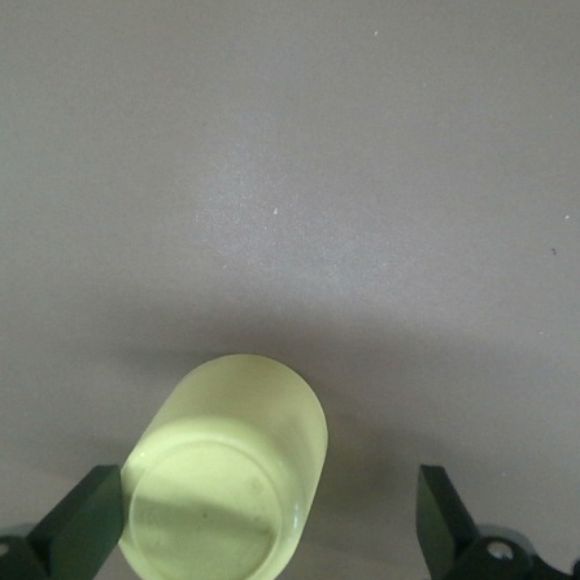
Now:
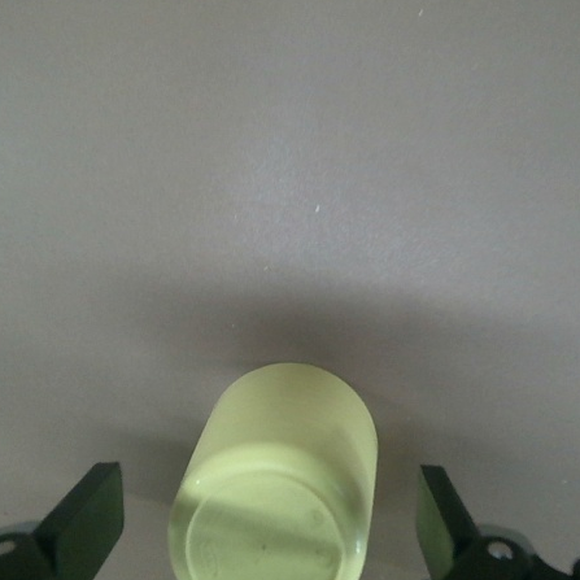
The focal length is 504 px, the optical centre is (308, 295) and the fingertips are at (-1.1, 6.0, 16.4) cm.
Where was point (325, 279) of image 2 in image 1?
[281, 279]
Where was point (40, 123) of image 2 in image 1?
[7, 121]
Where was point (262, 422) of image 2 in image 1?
[212, 400]
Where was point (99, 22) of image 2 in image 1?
[68, 26]
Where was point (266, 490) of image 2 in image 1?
[210, 458]
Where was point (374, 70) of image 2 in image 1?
[331, 83]
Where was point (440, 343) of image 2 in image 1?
[389, 341]
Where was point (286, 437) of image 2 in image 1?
[233, 413]
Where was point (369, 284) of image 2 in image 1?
[322, 285]
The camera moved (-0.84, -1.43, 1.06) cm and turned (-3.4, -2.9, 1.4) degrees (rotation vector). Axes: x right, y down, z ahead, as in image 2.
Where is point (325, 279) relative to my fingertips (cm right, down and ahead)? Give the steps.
In image 1: (281, 279)
Lens distortion: small
Corrected for the turn = (281, 279) rotated by (3.4, 2.9, -1.4) degrees = (306, 249)
Shift in y = 249 − 279 = -30 px
Pixels from centre = 249 − 295 = -46 px
Depth = (focal length × move down − pixels from centre × move ahead) ÷ shift = (504 × (-1.43) − (-46) × 1.06) ÷ (-30) = (-720.72 − (-48.76)) ÷ (-30) = -671.96 ÷ (-30) = 22.4 cm
Right of the camera = (x − centre x) × depth ÷ focal length = (325 − 308) × 22.4 ÷ 504 = 0.8 cm
Down from the camera = (y − centre y) × depth ÷ focal length = (279 − 295) × 22.4 ÷ 504 = -0.7 cm
Offset = (right, down, depth) − fingertips = (0.8, -0.7, 22.4) − (-1.1, 6.0, 16.4) = (1.9, -6.7, 6.0) cm
Is that point where the fingertips would close? no
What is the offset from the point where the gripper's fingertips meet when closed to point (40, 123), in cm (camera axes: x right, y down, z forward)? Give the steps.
In image 1: (7, 121)
Lens distortion: small
Corrected for the turn = (7, 121) rotated by (3.4, 2.9, -1.4) degrees = (30, 100)
Shift in y = 100 − 123 = -23 px
Pixels from centre = 100 − 295 = -195 px
Depth = (focal length × move down − pixels from centre × move ahead) ÷ shift = (504 × (-1.43) − (-195) × 1.06) ÷ (-23) = (-720.72 − (-206.7)) ÷ (-23) = -514.02 ÷ (-23) = 22.3 cm
Right of the camera ≈ -12.0 cm
Down from the camera ≈ -7.7 cm
Offset = (right, down, depth) − fingertips = (-12.0, -7.7, 22.3) − (-1.1, 6.0, 16.4) = (-10.9, -13.7, 5.9) cm
Is that point where the fingertips would close? no
